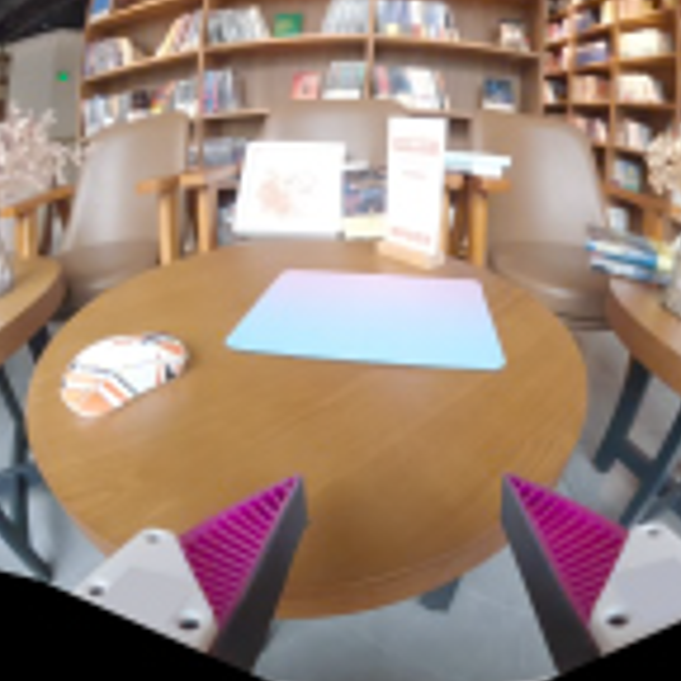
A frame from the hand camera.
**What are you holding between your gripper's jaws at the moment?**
Nothing

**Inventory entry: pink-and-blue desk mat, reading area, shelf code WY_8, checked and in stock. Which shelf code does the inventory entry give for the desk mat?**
WY_8

**Tell me the distance from the viewpoint to the round wooden table located at (305, 451).**
about 26.6 centimetres

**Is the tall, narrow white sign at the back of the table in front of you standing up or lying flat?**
Standing up

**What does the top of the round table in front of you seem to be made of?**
Wood

